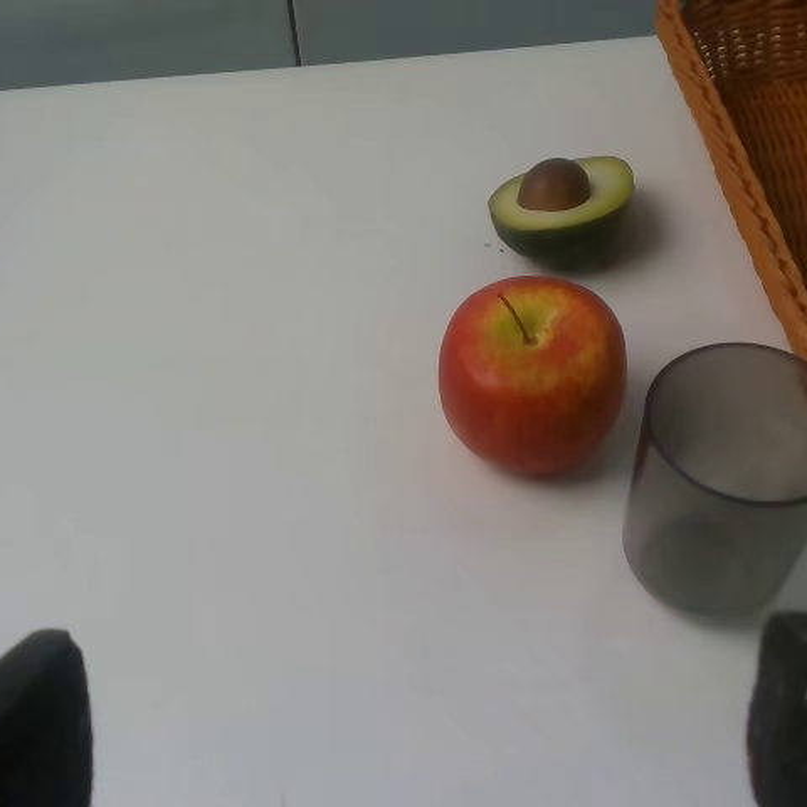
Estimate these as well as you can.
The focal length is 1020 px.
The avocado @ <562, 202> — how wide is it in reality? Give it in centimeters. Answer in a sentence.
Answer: The physical width of the avocado @ <562, 202> comes out to 6.6 cm.
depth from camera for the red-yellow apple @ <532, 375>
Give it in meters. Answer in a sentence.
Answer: The distance from the camera to the red-yellow apple @ <532, 375> is 0.399 m.
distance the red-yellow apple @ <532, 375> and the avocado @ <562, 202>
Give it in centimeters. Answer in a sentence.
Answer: The segment joining the red-yellow apple @ <532, 375> and the avocado @ <562, 202> has a length of 13.4 cm.
